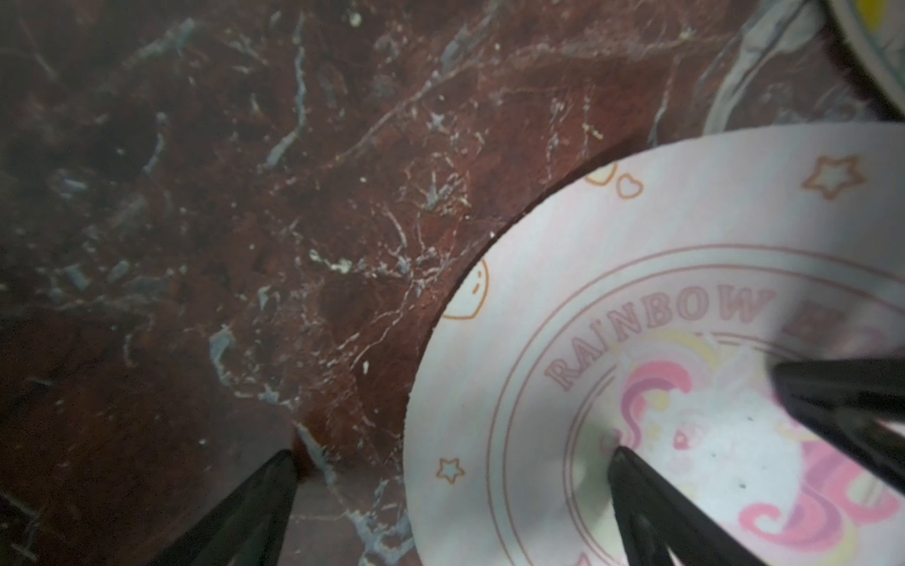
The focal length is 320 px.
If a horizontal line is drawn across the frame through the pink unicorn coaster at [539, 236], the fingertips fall below it.
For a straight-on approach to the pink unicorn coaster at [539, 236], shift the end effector 0.024 m right and 0.059 m up.
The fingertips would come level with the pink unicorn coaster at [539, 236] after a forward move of 0.020 m.
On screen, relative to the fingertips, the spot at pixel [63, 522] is lower.
